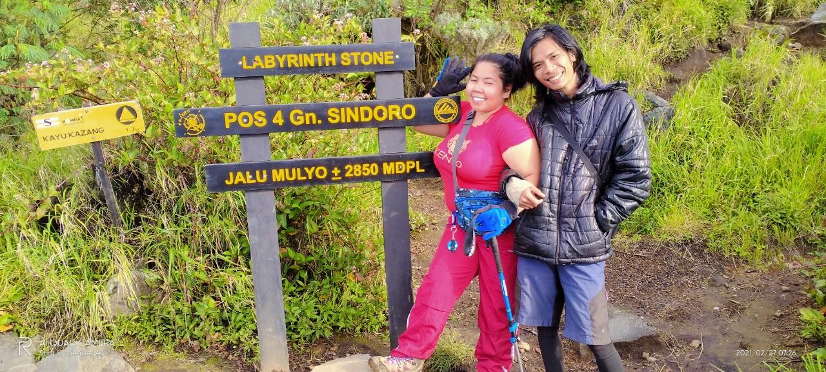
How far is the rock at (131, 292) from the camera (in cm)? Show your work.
Endpoints: (131, 270), (131, 314)
Actual size: about 28.2 cm
Apparent size = 314 - 270 = 44 px
Focal length: about 600 px
Distance = focal length * actual size / apparent size = 600 * 28.2 / 44 = 384.5 cm
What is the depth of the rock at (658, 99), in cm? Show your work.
Endpoints: (645, 92), (668, 106)
Actual size: about 26.4 cm
Apparent size = sqrt((668 - 645)^2 + (106 - 92)^2) = 27 px
Distance = focal length * actual size / apparent size = 600 * 26.4 / 27 = 586.7 cm
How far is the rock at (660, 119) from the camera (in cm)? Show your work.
Endpoints: (643, 114), (674, 114)
Actual size: about 28.6 cm
Apparent size = 674 - 643 = 31 px
Distance = focal length * actual size / apparent size = 600 * 28.6 / 31 = 553.5 cm
